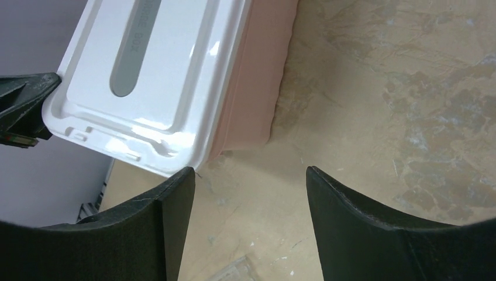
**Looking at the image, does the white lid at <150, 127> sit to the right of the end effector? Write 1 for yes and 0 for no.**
0

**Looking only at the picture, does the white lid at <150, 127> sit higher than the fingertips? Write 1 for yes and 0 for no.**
1

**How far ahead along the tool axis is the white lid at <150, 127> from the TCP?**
7.7 cm

